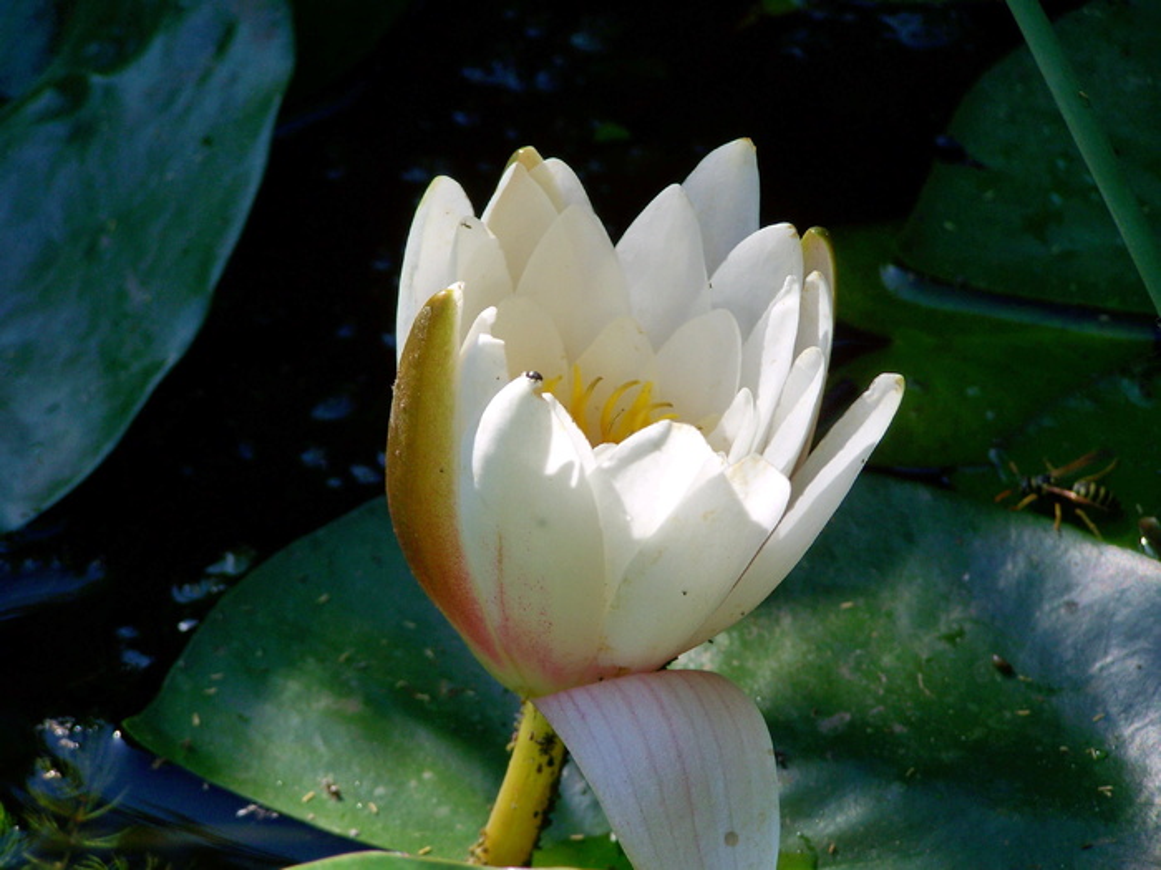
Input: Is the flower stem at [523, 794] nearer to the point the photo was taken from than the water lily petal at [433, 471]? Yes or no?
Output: no
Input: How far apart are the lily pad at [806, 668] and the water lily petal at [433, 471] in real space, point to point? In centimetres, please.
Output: roughly 10.5 centimetres
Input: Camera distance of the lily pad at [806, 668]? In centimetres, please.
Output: About 33.4 centimetres.
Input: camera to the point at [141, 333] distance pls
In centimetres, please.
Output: About 34.9 centimetres.
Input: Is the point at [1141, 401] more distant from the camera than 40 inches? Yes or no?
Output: no
